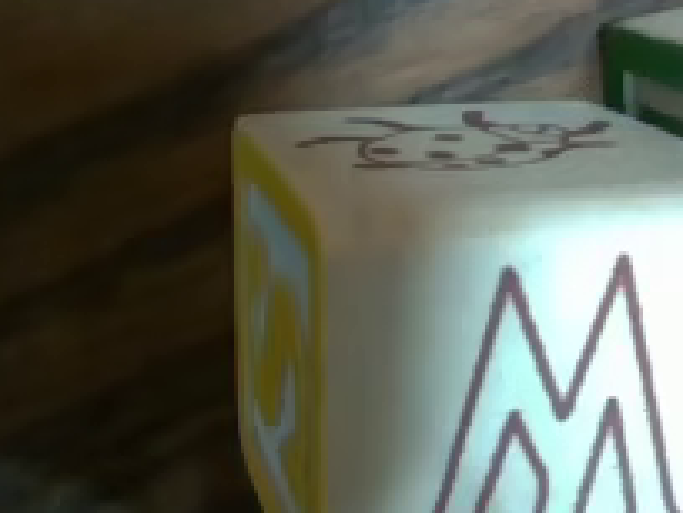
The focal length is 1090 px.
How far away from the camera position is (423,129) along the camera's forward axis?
8.0cm

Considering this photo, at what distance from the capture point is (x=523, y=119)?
8.1 centimetres

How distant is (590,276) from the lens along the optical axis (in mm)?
65

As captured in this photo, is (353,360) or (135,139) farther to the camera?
(135,139)

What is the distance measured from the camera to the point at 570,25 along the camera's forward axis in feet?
0.301

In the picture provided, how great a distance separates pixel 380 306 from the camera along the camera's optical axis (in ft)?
0.208

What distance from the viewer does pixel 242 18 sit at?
0.084 metres

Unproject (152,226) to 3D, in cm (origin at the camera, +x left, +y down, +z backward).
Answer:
(1.5, -0.3, -8.8)

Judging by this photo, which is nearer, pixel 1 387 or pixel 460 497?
pixel 460 497

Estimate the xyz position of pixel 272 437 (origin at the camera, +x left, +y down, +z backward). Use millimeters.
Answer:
(5, 13, -78)

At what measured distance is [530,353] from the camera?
2.60 inches

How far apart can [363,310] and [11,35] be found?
0.036 meters

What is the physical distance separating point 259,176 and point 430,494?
0.024m

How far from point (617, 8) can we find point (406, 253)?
42 mm

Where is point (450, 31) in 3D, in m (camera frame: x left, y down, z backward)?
(-0.009, -0.019, -0.089)

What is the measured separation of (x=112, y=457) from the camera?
0.094 meters

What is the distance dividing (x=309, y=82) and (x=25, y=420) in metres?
0.036

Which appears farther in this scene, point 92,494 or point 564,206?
point 92,494

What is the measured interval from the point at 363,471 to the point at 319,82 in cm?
3.4

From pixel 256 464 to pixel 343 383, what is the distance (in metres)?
0.023

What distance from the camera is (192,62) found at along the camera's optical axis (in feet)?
0.278
